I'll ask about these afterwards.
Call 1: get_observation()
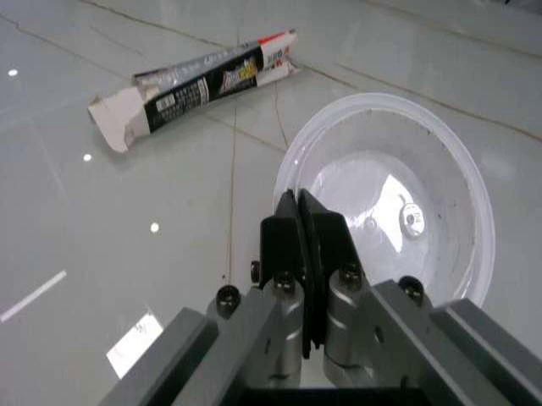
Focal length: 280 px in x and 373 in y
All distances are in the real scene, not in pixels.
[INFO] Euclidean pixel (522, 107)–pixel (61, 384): 0.430 meters
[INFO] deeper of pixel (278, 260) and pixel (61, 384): pixel (61, 384)
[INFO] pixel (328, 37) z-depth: 0.374 meters
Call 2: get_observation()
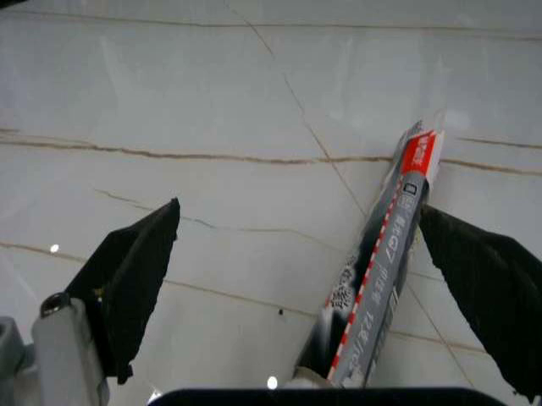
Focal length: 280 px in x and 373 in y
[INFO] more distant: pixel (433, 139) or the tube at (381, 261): pixel (433, 139)
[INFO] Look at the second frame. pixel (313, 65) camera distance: 0.351 meters
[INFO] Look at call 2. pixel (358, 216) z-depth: 0.196 meters
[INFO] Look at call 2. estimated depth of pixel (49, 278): 0.184 meters
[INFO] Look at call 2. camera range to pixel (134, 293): 0.083 meters
